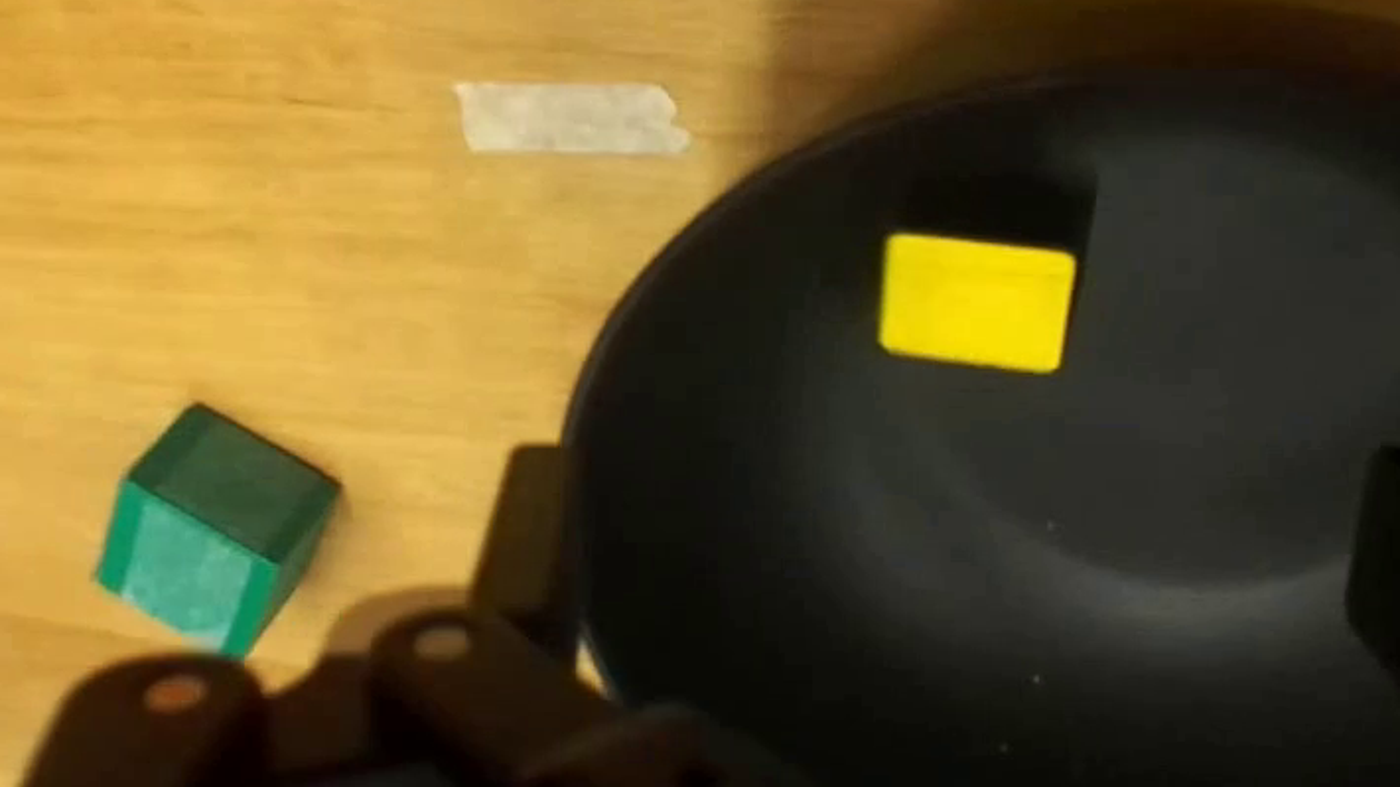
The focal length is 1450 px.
Could a parallel gripper set to 8 cm close around the green block? Yes or no?

Yes.

What's the range from the camera to the green block? Reply in plain English.

Estimated at 30.1 cm.

Length of the straight line joining the green block at 221,509 and the black bowl at 967,572? Reply in plain English.

Best guess: 15.4 cm.

Please report the distance between the lens and the black bowl. Reply in plain English.

Close to 27.3 cm.

